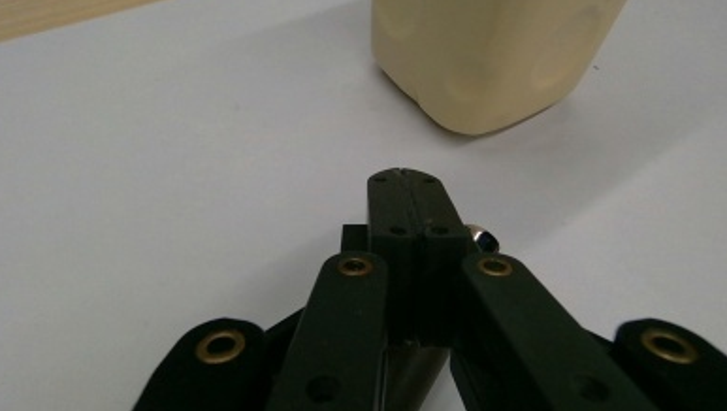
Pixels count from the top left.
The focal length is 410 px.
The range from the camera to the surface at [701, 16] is 24.8 centimeters.
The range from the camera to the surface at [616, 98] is 19.8 centimeters.
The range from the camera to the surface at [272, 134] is 17.6 centimeters.
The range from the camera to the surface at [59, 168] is 16.0 centimeters.
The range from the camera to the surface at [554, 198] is 16.0 centimeters.
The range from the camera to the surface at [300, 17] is 23.0 centimeters.
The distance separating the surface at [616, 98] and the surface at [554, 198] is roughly 8.0 centimeters.
